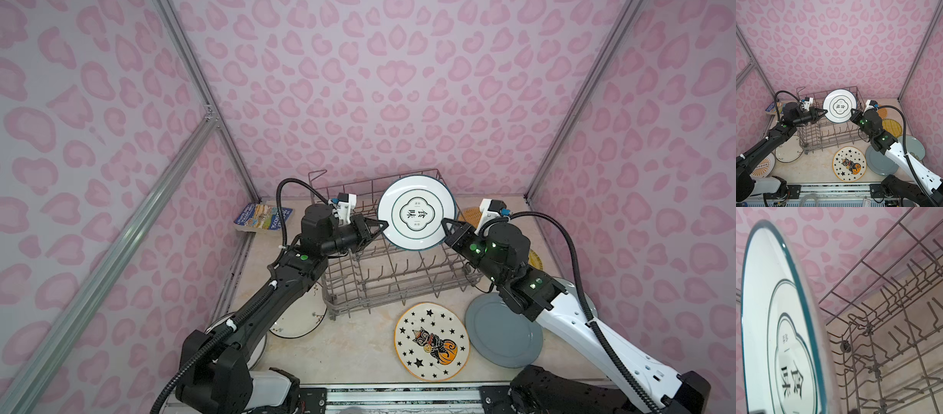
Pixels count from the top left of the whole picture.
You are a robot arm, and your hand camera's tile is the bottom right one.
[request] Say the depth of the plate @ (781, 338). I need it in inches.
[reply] about 6.4 inches
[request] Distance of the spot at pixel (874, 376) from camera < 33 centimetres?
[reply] no
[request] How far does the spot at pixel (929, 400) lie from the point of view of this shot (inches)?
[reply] about 16.7 inches
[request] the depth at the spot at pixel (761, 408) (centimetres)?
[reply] about 21.4 centimetres
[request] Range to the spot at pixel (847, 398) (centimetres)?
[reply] about 55.9 centimetres
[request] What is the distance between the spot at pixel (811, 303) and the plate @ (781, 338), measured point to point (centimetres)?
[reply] about 9.7 centimetres
